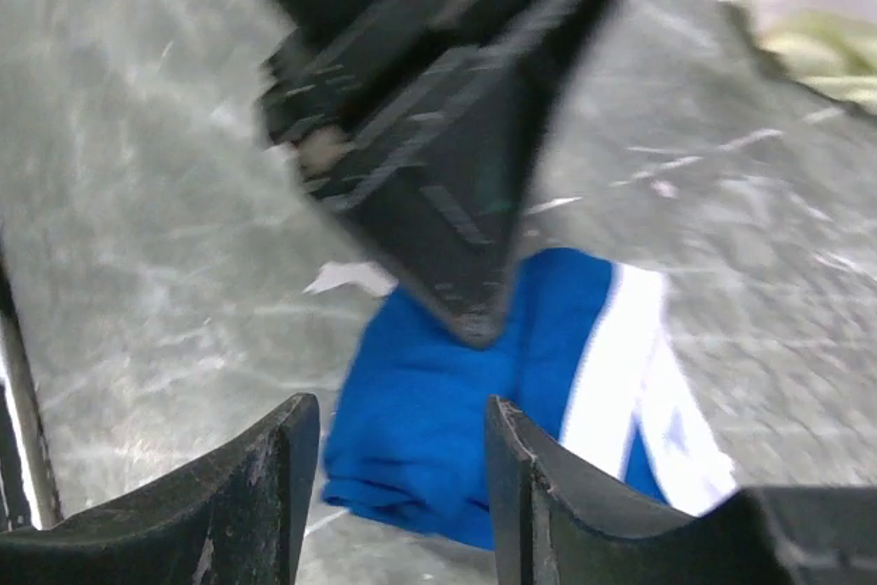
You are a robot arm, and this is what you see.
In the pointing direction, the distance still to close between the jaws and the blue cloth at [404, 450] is 0.9 centimeters.
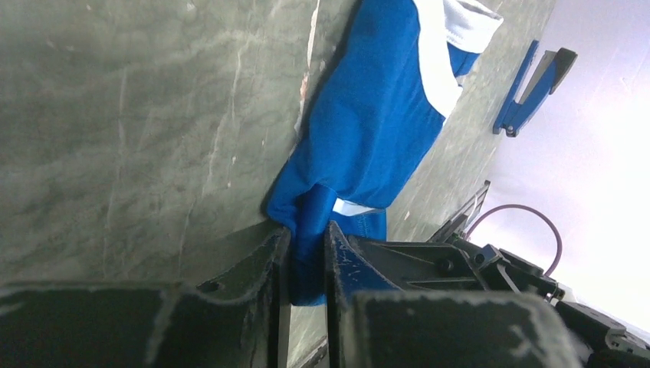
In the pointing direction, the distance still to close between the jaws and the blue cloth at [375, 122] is 2.4 centimeters.
